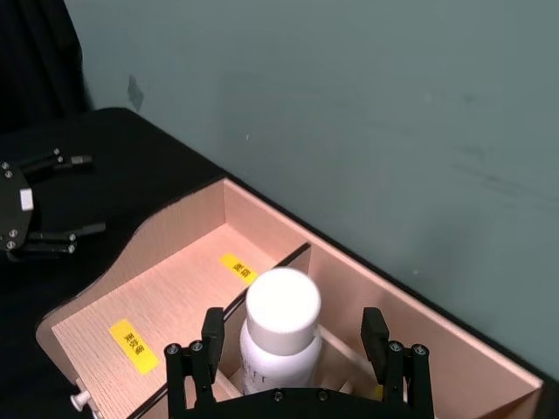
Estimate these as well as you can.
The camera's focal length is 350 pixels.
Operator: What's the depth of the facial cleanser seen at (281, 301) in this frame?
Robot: 6 inches
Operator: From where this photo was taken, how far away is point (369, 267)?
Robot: 17 inches
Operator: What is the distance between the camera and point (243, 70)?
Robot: 18 inches
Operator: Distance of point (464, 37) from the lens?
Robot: 10 inches
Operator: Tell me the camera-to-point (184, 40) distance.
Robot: 20 inches
